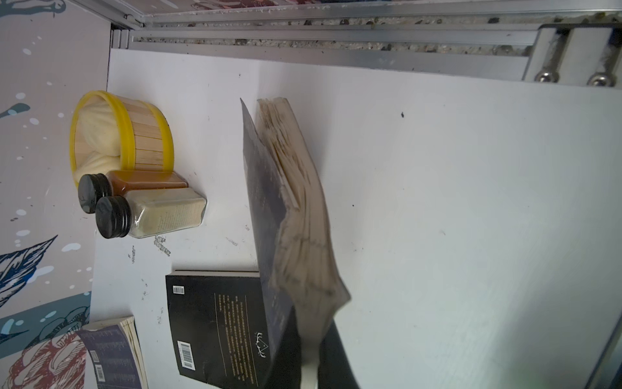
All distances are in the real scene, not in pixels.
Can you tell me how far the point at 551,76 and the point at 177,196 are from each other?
38.7 centimetres

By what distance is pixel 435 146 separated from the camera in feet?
0.616

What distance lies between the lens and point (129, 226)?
9.01 inches

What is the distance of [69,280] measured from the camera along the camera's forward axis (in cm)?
48.4

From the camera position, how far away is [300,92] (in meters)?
0.240

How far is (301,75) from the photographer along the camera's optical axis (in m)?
0.239

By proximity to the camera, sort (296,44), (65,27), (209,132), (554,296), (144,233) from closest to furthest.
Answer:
(554,296), (144,233), (296,44), (209,132), (65,27)

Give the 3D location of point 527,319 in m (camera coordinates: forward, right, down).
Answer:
(0.166, 0.167, 0.091)

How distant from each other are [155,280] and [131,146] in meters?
0.221

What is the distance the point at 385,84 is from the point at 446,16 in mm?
83

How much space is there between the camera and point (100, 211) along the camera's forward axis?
229 mm

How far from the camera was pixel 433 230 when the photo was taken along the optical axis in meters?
0.191

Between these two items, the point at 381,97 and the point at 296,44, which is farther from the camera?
the point at 296,44

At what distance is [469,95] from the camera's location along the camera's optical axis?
176mm

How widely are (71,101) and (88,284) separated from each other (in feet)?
1.259

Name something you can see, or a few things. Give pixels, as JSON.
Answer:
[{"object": "navy book", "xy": [295, 215]}]

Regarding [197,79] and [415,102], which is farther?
[197,79]

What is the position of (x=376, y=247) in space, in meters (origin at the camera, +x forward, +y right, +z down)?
(0.213, 0.066, 0.050)
